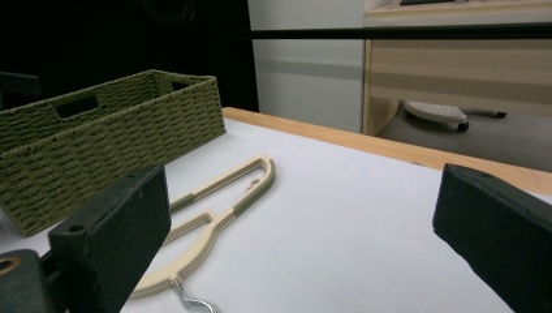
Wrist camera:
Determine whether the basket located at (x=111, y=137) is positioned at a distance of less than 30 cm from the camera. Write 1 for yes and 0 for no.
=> 0
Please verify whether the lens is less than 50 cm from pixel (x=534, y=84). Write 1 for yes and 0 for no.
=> 0
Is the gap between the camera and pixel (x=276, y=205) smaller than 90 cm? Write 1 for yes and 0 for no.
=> 1
